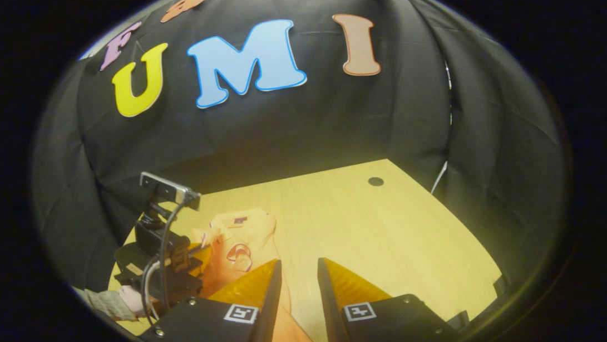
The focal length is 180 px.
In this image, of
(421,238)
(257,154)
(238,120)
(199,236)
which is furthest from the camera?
(257,154)

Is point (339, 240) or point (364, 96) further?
point (364, 96)

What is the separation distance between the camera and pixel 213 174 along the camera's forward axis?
0.623 metres

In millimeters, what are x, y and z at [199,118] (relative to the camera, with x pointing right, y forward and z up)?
(-346, 505, 208)

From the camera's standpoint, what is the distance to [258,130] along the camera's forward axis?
1.850 ft

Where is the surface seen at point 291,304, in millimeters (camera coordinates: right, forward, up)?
(-19, 237, -272)

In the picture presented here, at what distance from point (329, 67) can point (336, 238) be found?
56.3 cm

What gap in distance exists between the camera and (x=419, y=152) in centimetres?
63.8

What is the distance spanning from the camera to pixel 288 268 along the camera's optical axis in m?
0.324

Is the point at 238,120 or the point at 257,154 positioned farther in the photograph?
the point at 257,154

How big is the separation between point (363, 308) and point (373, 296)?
0.021 metres

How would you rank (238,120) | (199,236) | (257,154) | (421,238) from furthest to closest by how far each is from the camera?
(257,154) → (238,120) → (199,236) → (421,238)

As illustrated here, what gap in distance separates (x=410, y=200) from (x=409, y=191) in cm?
4.7

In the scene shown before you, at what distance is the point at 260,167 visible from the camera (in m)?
0.647

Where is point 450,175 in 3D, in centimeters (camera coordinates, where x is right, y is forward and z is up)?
(64.1, 57.9, -0.7)

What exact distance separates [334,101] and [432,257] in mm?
571

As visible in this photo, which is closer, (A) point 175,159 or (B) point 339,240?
(B) point 339,240

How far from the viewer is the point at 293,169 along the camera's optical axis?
0.674 meters

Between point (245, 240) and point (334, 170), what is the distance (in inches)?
17.42

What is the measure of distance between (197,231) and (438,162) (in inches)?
38.84

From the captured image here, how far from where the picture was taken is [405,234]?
13.64 inches

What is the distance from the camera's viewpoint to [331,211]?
0.483 meters

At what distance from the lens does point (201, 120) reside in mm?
511
